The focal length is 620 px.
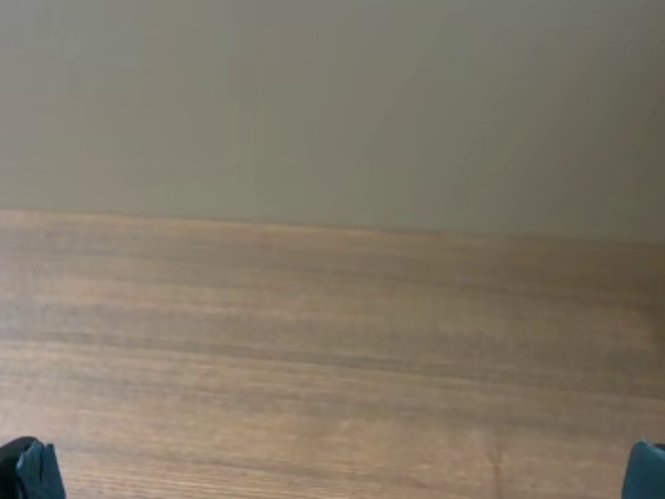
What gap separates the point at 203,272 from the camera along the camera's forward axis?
540mm

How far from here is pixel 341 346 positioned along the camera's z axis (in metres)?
0.45

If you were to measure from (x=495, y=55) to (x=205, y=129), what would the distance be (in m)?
0.28

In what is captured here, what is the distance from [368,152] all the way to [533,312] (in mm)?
216

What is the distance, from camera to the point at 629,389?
1.329 feet

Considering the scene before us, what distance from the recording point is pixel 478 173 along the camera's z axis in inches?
23.29

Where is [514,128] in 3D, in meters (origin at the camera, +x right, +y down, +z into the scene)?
(0.169, -0.113, 0.567)

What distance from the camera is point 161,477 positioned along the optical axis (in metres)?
0.33

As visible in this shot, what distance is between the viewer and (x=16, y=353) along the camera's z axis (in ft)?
1.41

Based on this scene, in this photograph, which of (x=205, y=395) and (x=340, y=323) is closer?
(x=205, y=395)

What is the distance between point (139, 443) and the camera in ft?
1.17

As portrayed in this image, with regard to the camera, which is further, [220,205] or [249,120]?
[220,205]

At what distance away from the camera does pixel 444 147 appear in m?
0.58

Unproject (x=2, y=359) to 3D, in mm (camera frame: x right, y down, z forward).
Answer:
(-226, 75, 424)

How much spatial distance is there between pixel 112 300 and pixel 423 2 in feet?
1.18

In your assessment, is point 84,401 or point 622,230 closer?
point 84,401

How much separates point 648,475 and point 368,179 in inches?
20.66

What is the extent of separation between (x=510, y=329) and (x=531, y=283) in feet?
0.27

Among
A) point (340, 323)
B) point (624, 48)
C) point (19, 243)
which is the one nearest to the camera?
point (340, 323)

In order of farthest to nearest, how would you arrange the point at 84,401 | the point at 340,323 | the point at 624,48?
the point at 624,48 → the point at 340,323 → the point at 84,401

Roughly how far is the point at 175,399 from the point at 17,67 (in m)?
0.38

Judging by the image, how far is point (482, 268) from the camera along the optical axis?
55.7 centimetres

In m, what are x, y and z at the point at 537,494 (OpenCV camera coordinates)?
(0.110, 0.131, 0.327)
